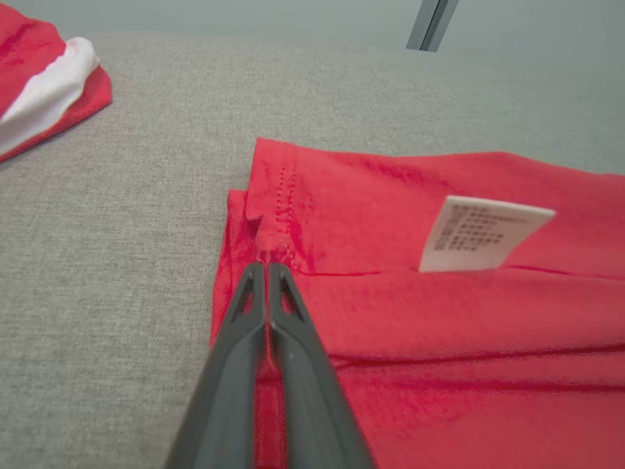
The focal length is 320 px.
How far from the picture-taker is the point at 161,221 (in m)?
0.134

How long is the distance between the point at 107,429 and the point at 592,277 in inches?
7.43

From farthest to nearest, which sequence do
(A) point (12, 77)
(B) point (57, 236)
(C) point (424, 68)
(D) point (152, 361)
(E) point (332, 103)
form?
(C) point (424, 68) > (E) point (332, 103) > (A) point (12, 77) > (B) point (57, 236) > (D) point (152, 361)

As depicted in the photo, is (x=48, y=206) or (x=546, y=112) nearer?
(x=48, y=206)

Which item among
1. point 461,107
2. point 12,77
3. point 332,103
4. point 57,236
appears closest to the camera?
point 57,236

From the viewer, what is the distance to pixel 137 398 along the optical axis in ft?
0.304

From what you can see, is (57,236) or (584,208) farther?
(584,208)

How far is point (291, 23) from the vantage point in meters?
0.561

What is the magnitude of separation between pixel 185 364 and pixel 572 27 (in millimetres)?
863

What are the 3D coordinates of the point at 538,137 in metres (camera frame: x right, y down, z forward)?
(0.151, -0.065, 0.230)

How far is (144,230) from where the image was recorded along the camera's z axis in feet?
0.425

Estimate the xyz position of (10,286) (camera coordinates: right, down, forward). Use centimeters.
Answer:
(-11.5, 2.0, 10.5)

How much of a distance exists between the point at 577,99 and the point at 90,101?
0.382m

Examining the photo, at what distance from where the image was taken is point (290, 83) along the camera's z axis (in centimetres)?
23.1

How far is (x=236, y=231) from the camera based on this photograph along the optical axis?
0.127 metres

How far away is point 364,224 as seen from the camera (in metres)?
0.136

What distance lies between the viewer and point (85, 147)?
0.156m

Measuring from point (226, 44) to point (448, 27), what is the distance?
1.692 ft

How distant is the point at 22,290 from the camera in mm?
105

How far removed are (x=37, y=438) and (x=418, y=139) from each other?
8.82 inches

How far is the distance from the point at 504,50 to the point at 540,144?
1.864 feet

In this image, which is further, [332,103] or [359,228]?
[332,103]

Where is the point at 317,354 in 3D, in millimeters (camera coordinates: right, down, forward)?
(1, 26, 69)
